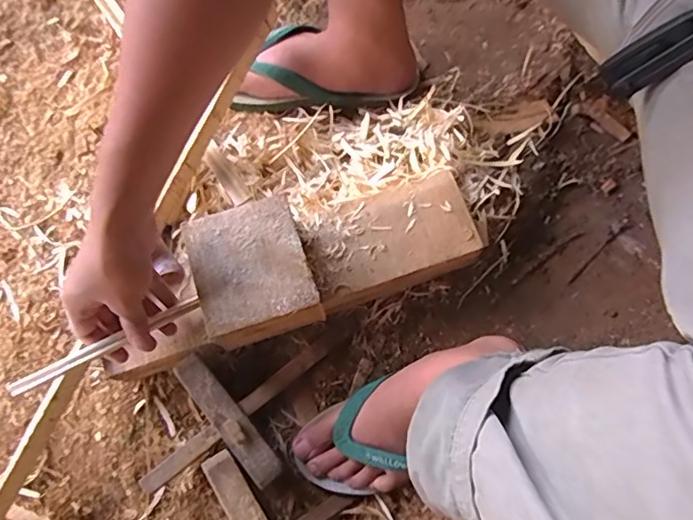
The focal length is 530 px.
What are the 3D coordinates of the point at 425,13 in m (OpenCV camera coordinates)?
(0.102, -0.319, 0.716)

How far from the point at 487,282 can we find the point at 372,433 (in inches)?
8.38

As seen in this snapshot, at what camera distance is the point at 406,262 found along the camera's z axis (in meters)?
0.55

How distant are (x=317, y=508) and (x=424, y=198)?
0.34m

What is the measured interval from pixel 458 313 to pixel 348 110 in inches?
11.01

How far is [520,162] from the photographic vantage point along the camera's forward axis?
601 millimetres

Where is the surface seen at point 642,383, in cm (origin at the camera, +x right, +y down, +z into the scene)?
(12.3, 5.2, 22.0)

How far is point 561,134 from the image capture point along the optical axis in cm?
61.5

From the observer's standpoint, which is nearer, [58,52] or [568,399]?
[568,399]

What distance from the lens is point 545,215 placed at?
61.5cm

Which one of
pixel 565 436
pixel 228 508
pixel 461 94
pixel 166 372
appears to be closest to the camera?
pixel 565 436

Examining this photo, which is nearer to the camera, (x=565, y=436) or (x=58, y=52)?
(x=565, y=436)

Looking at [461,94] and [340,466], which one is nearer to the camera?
[340,466]

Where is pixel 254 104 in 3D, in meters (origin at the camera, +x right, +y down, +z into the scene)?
(-0.110, -0.185, 0.650)

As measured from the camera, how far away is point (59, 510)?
0.54 meters

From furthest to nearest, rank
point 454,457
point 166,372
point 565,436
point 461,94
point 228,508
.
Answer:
point 461,94
point 166,372
point 228,508
point 454,457
point 565,436

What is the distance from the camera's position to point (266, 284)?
1.582 ft

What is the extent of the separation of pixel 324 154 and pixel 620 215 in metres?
0.34

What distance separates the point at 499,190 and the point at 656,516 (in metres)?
0.45

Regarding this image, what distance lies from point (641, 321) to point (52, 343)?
0.64 metres

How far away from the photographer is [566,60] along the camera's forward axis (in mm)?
647

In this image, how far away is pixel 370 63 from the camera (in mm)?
605

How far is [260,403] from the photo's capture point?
546mm
